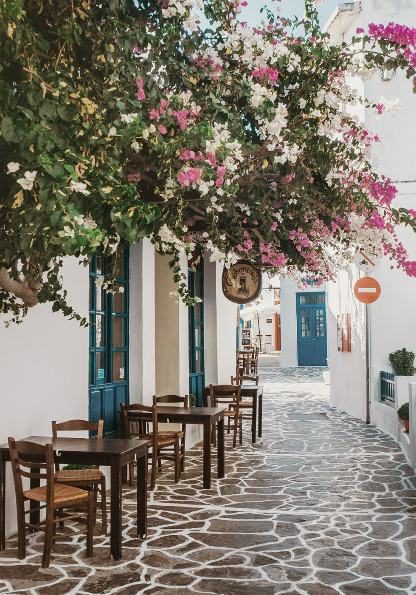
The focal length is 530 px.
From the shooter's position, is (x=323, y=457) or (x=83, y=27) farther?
(x=323, y=457)

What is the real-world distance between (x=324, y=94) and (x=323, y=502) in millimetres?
3990

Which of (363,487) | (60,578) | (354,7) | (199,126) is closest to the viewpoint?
(199,126)

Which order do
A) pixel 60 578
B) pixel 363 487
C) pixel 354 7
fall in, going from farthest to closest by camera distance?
pixel 354 7 > pixel 363 487 > pixel 60 578

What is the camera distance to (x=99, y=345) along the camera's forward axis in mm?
6309

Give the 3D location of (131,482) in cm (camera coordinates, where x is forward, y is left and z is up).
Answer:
(609, 88, -212)

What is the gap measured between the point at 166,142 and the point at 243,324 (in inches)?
1493

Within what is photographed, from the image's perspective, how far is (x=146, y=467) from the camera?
14.5ft

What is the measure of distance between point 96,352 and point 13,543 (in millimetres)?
2367

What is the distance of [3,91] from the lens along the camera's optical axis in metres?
2.23

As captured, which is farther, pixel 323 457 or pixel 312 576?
pixel 323 457

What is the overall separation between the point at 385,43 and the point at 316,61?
1.50 feet

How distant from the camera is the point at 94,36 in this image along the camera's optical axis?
3014mm

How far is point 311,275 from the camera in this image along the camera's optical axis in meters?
8.67

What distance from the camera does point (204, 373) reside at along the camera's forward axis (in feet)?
32.4

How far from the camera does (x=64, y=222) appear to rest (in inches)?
80.4

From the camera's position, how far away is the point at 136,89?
112 inches

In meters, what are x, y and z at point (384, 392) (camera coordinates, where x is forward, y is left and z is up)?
(10.09, -3.36, -1.79)

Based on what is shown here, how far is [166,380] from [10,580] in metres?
4.49

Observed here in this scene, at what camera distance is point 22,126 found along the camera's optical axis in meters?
2.18

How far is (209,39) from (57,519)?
11.6 ft

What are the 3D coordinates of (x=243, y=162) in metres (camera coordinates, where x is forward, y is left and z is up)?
(3.77, -0.25, 0.96)

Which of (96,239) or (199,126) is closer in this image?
(96,239)
